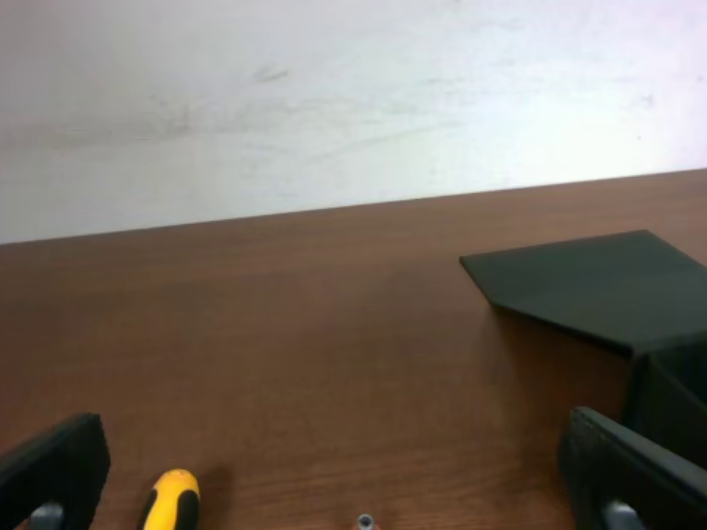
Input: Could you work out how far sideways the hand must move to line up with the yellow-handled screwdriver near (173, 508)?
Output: Left: 3.2 in.
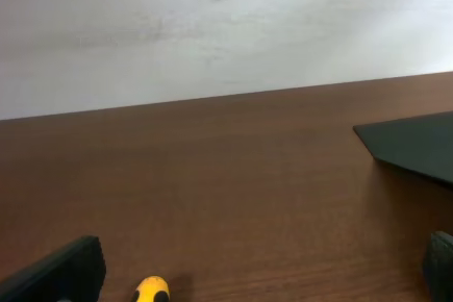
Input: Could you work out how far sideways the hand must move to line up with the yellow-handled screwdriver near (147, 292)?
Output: Left: 3.4 in.
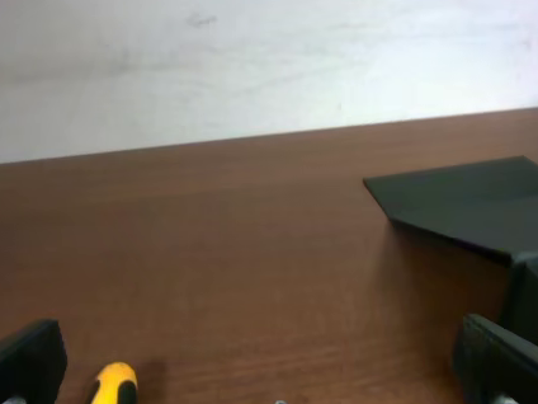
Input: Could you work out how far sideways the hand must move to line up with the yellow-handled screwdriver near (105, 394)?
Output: Left: 3.5 in.
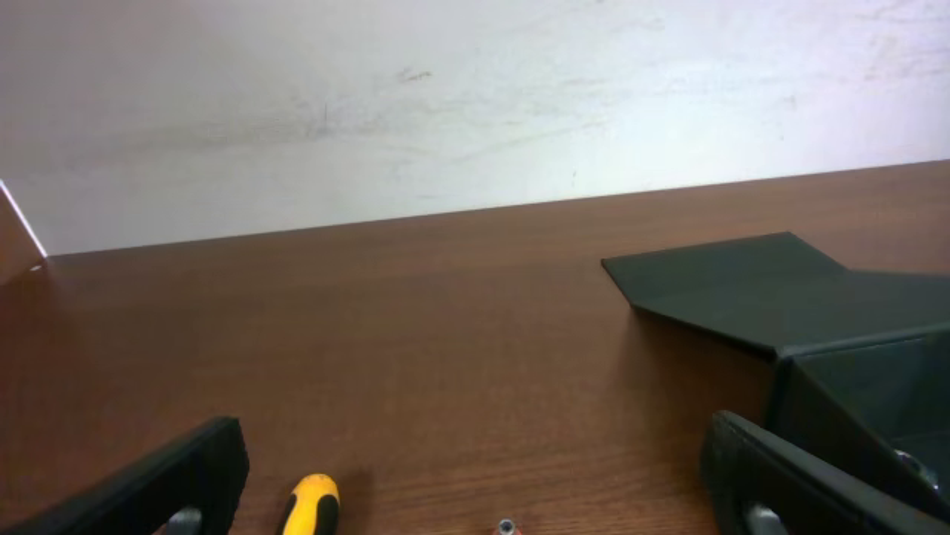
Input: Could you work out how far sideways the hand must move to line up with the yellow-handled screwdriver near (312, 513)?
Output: Left: 3.2 in.
